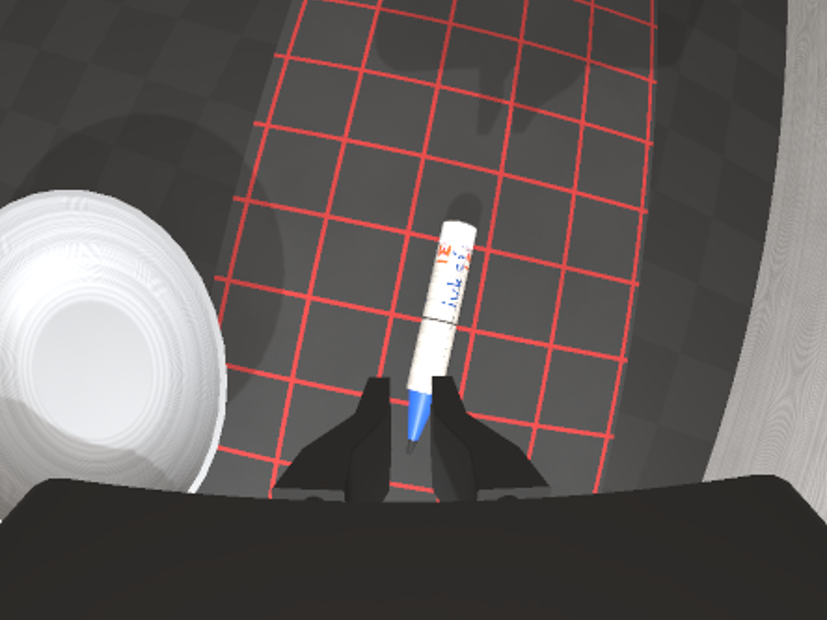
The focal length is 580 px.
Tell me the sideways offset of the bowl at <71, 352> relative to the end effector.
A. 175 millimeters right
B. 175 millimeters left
B.
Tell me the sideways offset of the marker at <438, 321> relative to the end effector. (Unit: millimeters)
13 millimeters right.
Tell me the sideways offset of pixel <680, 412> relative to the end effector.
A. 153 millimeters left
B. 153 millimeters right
B.
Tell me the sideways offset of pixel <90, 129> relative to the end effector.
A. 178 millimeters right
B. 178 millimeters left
B.
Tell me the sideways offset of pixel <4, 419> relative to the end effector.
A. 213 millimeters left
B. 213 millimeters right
A.
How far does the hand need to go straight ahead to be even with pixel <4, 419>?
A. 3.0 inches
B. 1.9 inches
A.
